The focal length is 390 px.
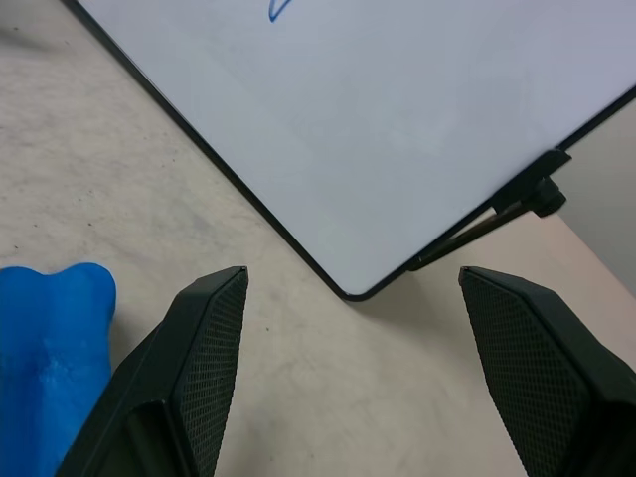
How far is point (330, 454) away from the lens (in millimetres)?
159

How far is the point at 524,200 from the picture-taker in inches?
6.95

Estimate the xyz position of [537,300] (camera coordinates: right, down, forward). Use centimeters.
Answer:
(4.3, 1.2, 7.4)

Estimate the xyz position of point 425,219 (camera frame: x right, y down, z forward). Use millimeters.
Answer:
(54, -9, 187)

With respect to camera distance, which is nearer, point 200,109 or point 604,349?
point 604,349

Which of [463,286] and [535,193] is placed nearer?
[463,286]

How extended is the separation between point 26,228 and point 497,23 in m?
0.196

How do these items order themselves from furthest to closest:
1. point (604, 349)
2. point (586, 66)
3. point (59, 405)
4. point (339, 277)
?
point (339, 277) > point (586, 66) > point (59, 405) > point (604, 349)

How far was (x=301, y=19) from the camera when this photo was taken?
181 mm

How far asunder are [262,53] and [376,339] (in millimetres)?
159

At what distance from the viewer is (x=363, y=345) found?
205mm

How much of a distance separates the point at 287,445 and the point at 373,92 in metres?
0.154

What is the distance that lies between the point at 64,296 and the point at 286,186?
0.390 ft

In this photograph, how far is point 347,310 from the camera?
0.213m

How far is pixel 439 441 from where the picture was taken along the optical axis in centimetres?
19.6

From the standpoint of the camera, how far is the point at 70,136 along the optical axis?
176mm

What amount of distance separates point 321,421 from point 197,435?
111 mm

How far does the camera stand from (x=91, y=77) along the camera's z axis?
0.205 meters

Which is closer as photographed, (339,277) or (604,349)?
(604,349)

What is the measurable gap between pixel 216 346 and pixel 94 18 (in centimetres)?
23.0

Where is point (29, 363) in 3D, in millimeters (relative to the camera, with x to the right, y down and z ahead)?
(-75, 33, 103)

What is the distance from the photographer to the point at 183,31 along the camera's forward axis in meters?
0.204

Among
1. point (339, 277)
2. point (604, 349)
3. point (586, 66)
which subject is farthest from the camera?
point (339, 277)
